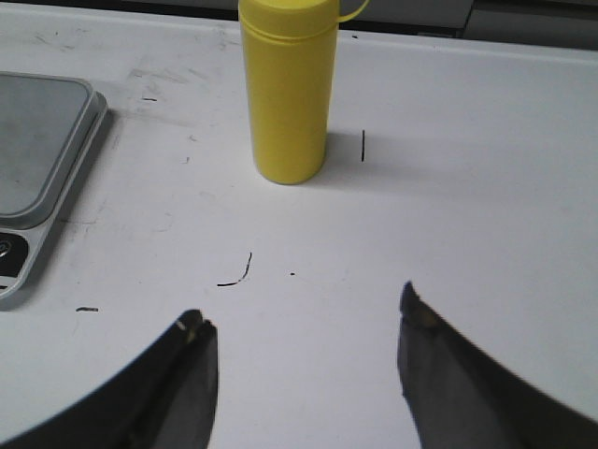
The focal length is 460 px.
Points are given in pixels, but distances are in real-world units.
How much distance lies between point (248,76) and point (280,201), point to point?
11.3 centimetres.
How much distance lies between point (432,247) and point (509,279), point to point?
6.0 centimetres.
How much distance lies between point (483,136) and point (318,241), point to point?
19.5 centimetres.
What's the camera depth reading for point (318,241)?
36.5 centimetres.
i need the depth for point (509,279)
35.0 centimetres.
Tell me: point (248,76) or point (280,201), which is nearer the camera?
Point (248,76).
